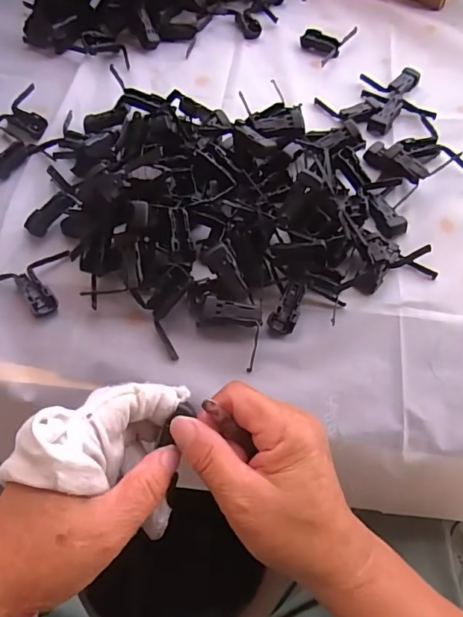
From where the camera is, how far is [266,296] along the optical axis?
38.9 centimetres

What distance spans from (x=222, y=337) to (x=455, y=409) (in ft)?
0.601

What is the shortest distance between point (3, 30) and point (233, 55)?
27.6 centimetres

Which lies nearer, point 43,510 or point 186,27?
point 43,510

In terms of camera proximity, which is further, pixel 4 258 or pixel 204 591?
pixel 204 591

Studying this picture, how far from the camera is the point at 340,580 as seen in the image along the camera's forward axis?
0.766 feet

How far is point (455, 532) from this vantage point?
1.278ft

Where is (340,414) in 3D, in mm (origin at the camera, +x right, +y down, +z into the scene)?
(80, 78, 351)

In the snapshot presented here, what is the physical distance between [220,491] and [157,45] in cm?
51.5

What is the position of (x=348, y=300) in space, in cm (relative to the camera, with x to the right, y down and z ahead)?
(9.8, -0.7, 39.9)

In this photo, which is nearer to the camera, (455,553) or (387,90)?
(455,553)

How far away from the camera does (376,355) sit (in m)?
0.373

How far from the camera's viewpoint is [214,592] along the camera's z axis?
0.565 m

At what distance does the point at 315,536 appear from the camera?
0.757 ft

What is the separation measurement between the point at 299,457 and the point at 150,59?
49.0 cm

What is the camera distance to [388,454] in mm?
343

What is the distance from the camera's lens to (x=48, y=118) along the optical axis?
48.8 cm

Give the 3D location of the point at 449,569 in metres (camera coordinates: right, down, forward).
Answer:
(0.170, 0.204, 0.373)

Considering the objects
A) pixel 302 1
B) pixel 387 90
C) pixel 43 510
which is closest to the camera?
pixel 43 510

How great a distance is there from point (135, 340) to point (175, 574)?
1.191ft

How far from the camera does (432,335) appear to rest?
1.258 ft

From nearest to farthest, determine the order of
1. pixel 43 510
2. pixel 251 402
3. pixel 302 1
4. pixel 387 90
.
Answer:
1. pixel 43 510
2. pixel 251 402
3. pixel 387 90
4. pixel 302 1

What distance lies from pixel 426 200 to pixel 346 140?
9.5 cm
